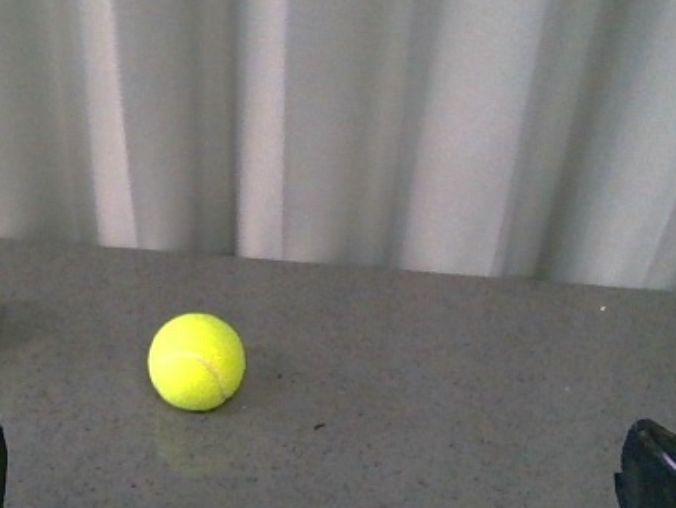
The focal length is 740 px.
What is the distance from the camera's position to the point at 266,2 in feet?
1.93

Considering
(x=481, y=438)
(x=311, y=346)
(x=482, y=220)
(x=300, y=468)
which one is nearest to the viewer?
(x=300, y=468)

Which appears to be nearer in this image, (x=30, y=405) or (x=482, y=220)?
(x=30, y=405)

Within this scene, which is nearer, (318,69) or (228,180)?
(318,69)

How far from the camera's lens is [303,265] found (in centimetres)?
70.2

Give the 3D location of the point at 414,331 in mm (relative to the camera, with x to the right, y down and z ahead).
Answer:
(62, 65, 624)

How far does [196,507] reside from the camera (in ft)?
1.44

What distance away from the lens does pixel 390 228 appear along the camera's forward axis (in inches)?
28.21

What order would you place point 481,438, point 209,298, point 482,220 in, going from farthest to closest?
point 482,220 → point 209,298 → point 481,438

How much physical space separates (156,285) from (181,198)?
96 millimetres

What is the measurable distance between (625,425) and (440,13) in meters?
0.34

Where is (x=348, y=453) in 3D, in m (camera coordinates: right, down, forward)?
(0.006, 0.133, 0.491)

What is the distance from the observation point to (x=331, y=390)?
1.785ft

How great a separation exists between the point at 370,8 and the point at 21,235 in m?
0.41

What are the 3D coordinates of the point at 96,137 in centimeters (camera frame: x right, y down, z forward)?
(-22.1, -10.7, 65.5)

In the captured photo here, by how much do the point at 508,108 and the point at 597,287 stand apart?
19.9cm

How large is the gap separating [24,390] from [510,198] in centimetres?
44.2

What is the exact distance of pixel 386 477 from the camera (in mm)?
476

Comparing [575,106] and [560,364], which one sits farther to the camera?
[575,106]

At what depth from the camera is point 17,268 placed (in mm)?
652

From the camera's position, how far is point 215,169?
69.1cm

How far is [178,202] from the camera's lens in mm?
697

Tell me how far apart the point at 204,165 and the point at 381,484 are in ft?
1.16
